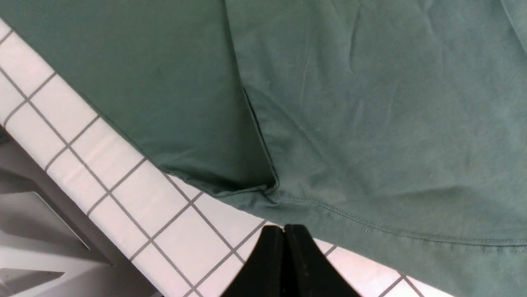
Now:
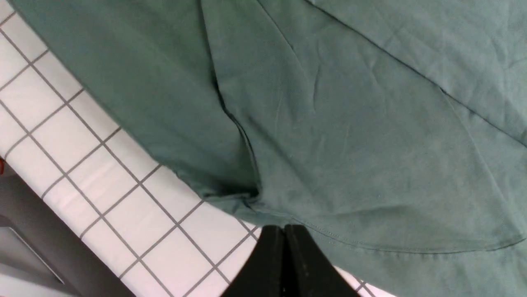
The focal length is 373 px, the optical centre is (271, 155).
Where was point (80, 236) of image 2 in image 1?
[87, 213]
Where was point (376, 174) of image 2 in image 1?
[426, 148]
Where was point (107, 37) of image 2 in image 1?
out of view
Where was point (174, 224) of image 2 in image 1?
[188, 202]
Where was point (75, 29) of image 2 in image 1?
out of view
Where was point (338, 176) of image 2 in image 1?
[379, 150]
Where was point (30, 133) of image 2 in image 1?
[29, 98]
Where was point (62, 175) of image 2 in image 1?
[65, 146]
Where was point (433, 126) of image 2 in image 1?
[504, 87]
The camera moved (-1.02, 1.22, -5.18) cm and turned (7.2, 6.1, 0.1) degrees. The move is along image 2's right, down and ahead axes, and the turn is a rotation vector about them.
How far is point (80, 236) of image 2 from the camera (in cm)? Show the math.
In image 1: (87, 213)
Lens distortion: small
Without the rotation = (87, 213) rotated by (-7.2, -6.1, -0.1) degrees = (28, 268)
Disparity in x = 28 - 80 = -52 px
Pixels from centre = 28 - 271 = -243 px
Depth = (focal length * move right - pixels from centre * move ahead) / disparity = (373 * (-1.02) - (-243) * (-5.18)) / (-52) = (-380.46 - 1258.74) / (-52) = -1639.2 / (-52) = 31.5 cm
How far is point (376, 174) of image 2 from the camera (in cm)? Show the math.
In image 1: (426, 148)
Lens distortion: small
Without the rotation = (426, 148) rotated by (-7.2, -6.1, -0.1) degrees = (382, 194)
Disparity in y = 194 - 174 = 20 px
Pixels from centre = 194 - 155 = 39 px
Depth = (focal length * move down - pixels from centre * move ahead) / disparity = (373 * 1.22 - 39 * (-5.18)) / 20 = (455.06 - (-202.02)) / 20 = 657.08 / 20 = 32.9 cm
